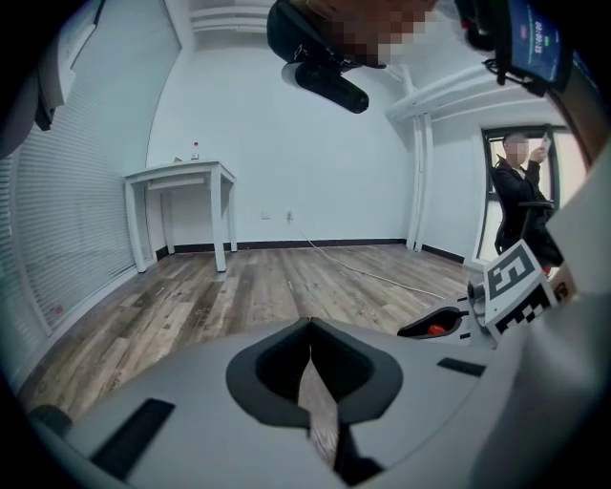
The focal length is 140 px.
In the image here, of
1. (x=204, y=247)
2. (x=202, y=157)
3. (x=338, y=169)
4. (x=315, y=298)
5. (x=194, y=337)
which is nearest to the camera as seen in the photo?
(x=194, y=337)

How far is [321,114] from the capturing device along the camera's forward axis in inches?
52.18

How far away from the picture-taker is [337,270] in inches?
42.14

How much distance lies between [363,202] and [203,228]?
6.292 feet

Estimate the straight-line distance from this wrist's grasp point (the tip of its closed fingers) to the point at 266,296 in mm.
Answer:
669

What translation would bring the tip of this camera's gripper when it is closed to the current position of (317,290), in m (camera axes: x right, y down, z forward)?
(0.050, 0.204, 0.675)

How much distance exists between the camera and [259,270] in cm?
100.9

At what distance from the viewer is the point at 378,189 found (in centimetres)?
177.7

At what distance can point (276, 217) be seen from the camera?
1.52 metres

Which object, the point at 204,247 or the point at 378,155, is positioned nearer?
the point at 204,247

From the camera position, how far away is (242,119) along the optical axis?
44.34 inches

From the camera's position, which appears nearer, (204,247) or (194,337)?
(194,337)

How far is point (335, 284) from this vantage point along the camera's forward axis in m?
0.88

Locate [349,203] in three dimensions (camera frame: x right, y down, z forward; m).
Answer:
(0.532, -0.513, 1.717)

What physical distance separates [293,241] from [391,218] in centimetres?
150.4

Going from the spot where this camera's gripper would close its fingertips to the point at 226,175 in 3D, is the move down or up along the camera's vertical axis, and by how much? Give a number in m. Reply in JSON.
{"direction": "up", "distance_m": 0.604}

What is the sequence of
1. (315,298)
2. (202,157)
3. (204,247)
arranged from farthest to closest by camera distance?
(204,247), (202,157), (315,298)

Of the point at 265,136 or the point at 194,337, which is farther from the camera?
the point at 265,136

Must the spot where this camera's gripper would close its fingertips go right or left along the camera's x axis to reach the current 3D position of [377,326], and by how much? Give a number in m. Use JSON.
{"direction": "right", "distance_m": 0.284}

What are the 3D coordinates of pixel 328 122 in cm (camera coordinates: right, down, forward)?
(25.4, -143.5, 137.8)

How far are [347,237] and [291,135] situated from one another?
4.540 ft

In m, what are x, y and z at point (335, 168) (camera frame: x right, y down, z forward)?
(0.333, -0.897, 1.554)

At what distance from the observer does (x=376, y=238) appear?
1.97 m

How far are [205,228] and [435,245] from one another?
2854mm

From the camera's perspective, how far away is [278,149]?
1331mm

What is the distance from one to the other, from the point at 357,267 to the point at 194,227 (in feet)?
5.49

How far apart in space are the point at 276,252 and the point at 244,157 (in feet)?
3.40
